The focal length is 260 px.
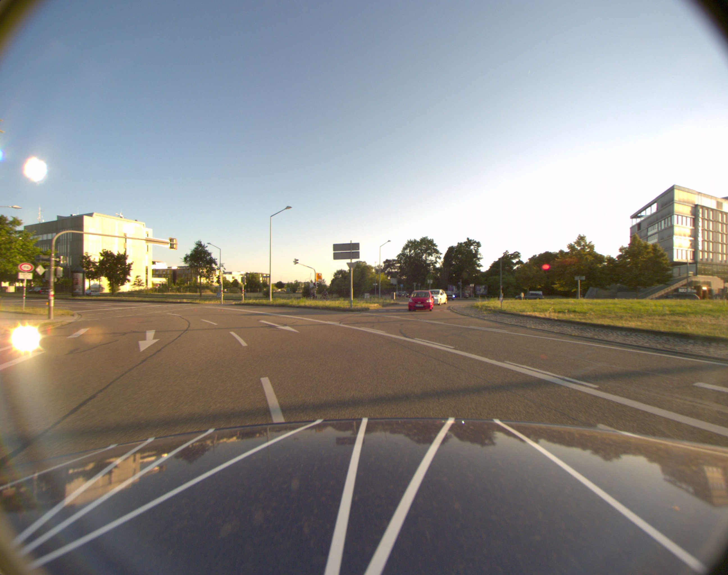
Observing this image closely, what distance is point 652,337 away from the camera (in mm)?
7531

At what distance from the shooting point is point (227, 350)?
7148 millimetres

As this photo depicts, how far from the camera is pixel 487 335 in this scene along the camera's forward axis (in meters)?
8.69

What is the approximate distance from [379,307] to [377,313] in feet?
15.8

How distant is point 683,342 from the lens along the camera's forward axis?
689cm

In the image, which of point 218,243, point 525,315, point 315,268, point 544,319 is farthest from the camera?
point 218,243

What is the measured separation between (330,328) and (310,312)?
7.76 metres

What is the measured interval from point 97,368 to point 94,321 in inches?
518

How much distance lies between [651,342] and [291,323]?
13.0 m

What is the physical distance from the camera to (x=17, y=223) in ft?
74.6

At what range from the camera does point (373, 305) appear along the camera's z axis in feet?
68.8

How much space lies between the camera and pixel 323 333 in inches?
384

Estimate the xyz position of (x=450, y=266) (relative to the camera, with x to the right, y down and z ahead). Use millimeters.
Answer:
(23460, -6714, 70953)

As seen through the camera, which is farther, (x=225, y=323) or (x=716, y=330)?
(x=225, y=323)

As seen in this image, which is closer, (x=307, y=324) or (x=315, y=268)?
(x=307, y=324)

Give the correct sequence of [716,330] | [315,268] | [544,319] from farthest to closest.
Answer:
[315,268] > [544,319] > [716,330]

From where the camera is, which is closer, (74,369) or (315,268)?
(74,369)

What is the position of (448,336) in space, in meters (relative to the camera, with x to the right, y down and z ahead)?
(2.81, 1.54, 8.60)

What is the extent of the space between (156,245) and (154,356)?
18.0m

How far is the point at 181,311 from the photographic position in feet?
65.8

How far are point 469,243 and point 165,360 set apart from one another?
69531 mm

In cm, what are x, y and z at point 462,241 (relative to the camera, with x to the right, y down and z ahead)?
(2757, -1389, 7274)

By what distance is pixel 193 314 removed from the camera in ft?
60.3
